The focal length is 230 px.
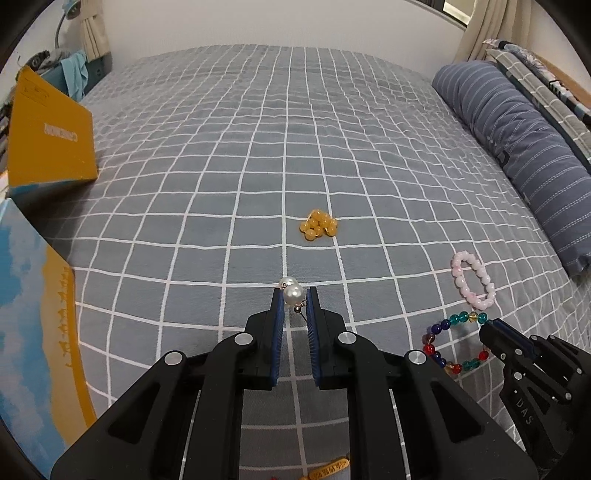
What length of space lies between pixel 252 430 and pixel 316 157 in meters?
0.314

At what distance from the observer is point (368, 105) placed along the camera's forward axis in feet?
1.547

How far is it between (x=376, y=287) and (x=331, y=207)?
100 millimetres

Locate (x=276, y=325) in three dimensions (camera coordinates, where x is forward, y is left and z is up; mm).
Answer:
(88, 7, -34)

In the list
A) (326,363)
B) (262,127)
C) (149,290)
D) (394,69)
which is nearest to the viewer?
(326,363)

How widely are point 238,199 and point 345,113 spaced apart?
1.112ft

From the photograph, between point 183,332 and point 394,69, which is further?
point 394,69

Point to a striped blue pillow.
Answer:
[516,147]

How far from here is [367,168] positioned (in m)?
0.301

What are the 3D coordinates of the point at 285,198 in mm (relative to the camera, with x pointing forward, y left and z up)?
(243, 9, 47)

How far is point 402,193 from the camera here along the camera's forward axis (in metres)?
0.277

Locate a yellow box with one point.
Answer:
(48,136)

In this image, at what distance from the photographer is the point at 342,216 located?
23.6 centimetres

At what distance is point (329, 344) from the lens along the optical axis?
2.95 inches

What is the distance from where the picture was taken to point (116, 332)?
0.133m

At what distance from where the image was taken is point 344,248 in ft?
0.688

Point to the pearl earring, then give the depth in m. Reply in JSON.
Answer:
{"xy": [293, 294], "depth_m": 0.129}

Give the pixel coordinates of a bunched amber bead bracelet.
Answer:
(317, 225)

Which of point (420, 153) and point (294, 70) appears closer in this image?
point (420, 153)

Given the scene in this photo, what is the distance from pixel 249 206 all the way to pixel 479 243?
304mm

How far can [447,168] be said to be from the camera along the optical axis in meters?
0.349
